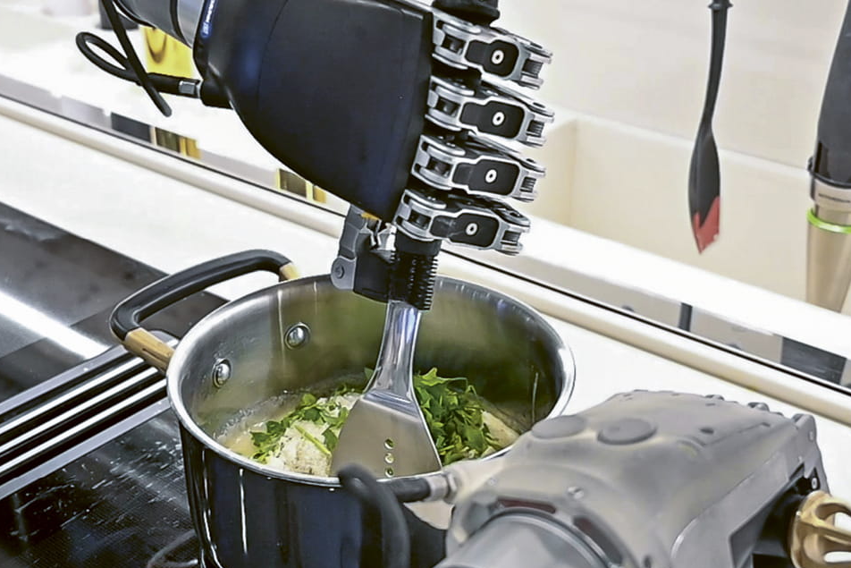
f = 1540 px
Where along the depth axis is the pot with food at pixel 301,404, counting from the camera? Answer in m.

The depth is 0.813 meters.

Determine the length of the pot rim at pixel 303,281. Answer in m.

Maybe 0.198 meters.

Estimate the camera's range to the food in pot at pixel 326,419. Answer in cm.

77.9 centimeters, roughly.

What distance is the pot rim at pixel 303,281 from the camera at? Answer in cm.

The depth is 79.8 centimeters.

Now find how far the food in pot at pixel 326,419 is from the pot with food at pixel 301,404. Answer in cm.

It's about 3.7 centimeters.

